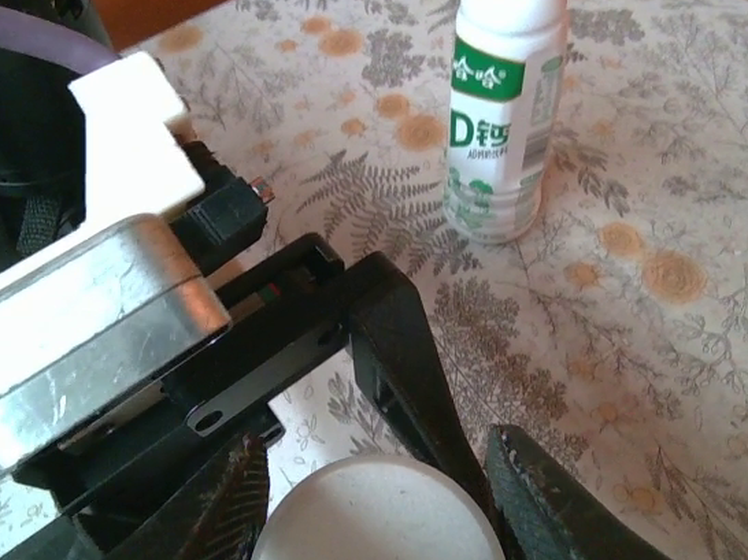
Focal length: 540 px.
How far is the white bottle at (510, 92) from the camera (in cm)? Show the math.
Physical span ≈ 5.6 cm
Edges: (450, 87), (559, 97)
Span in the image = √((559 - 450)² + (97 - 87)²) = 109 px
Distance from the camera = focal length · physical span / span in the image = 540 · 5.6 / 109 = 27.7 cm
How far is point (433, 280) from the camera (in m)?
0.364
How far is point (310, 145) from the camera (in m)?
0.446
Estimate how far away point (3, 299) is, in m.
0.077
